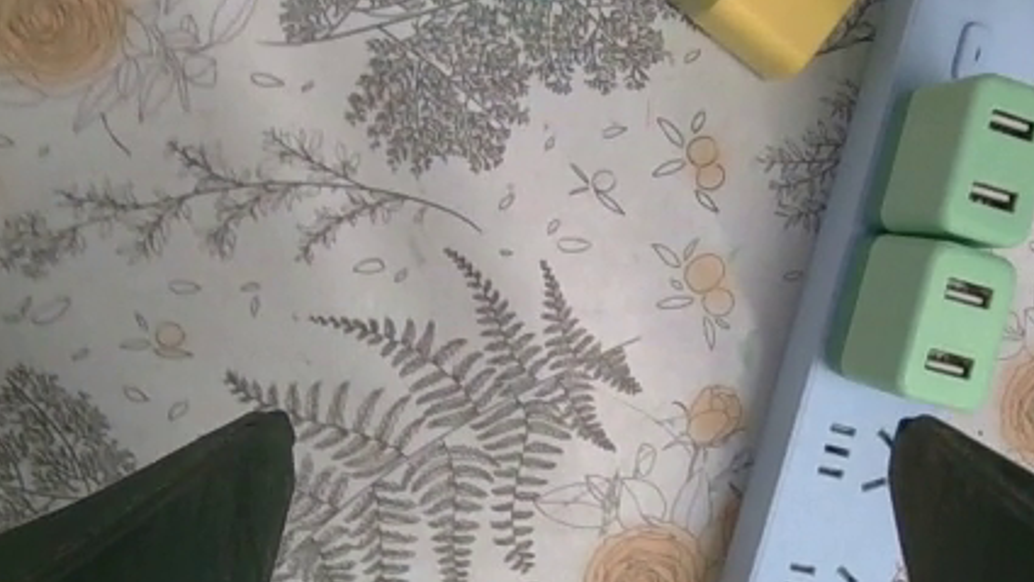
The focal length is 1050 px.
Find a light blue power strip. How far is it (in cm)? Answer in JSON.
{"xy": [971, 6], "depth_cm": 29.9}
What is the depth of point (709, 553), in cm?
32.8
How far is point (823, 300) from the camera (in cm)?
30.4
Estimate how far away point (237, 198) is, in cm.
29.5
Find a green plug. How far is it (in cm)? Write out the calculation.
Pixel: (928, 293)
Opposite edges: (846, 300), (1000, 338)
Apparent size = √((1000 - 846)² + (338 - 300)²) = 159 px
Physical size ≈ 4.2 cm
Depth = focal length · physical size / apparent size = 1050 · 4.2 / 159 = 27.7 cm
